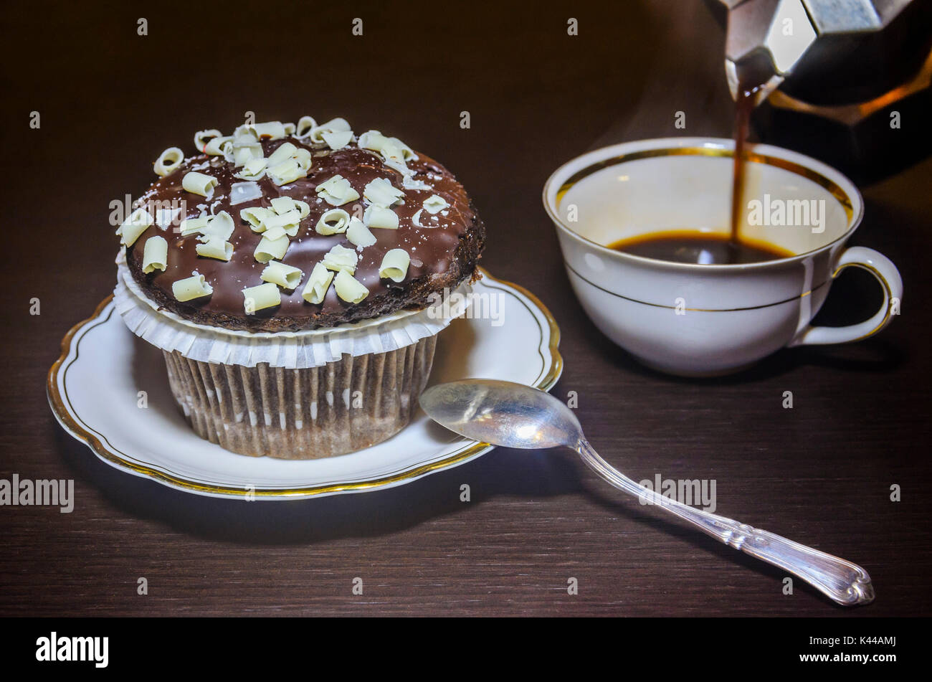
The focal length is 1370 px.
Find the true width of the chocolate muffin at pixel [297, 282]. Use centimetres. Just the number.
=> 9.4
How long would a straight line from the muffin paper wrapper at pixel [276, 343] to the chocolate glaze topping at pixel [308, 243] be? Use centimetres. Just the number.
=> 2.7
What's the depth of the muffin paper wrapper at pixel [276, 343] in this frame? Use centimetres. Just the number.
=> 35.0
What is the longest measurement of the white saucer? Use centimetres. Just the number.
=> 13.4
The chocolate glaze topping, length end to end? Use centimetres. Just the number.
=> 9.2
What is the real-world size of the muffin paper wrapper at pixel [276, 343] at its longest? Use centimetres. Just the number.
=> 8.5
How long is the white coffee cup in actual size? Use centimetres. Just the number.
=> 10.3
